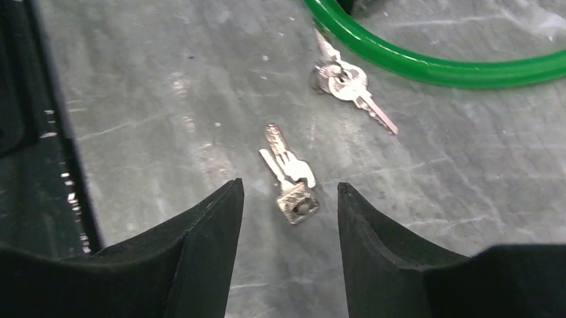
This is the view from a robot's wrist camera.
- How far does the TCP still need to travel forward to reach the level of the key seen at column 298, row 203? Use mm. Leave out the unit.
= 9
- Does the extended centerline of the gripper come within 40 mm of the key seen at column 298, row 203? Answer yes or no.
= Yes
